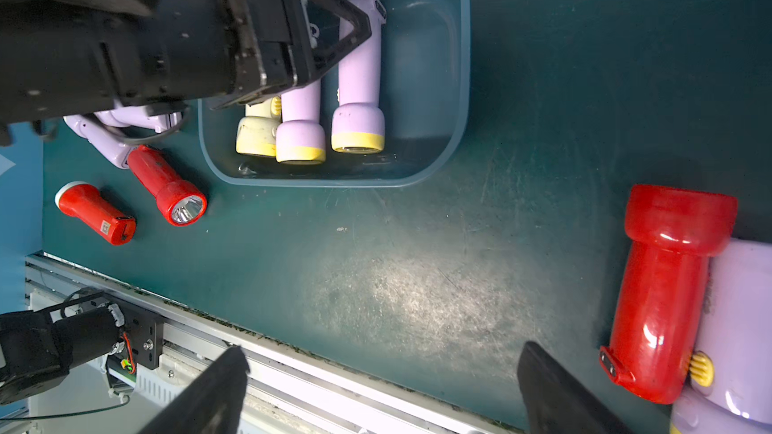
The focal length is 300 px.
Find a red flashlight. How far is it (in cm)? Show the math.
Location: (667, 290)
Opposite edges: (647, 400), (685, 190)
Apparent size = √((685 − 647)² + (400 − 190)²) = 213 px
Physical size ≈ 11.6 cm
Depth = focal length × physical size / apparent size = 300 × 11.6 / 213 = 16.3 cm
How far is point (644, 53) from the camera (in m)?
0.204
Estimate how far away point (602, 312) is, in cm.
21.7
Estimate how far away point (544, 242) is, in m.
0.230
